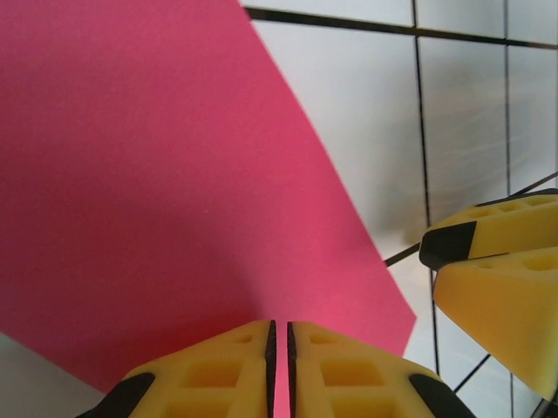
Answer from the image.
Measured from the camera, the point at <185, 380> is 6.6 cm away.
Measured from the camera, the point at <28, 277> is 7.7 cm away.
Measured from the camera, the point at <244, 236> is 11.0 cm away.
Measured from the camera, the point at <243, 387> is 6.0 cm away.
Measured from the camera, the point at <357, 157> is 13.8 cm away.
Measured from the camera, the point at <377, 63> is 14.2 cm away.
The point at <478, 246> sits 14.5 cm from the camera.
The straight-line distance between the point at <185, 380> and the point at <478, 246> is 13.1 cm.
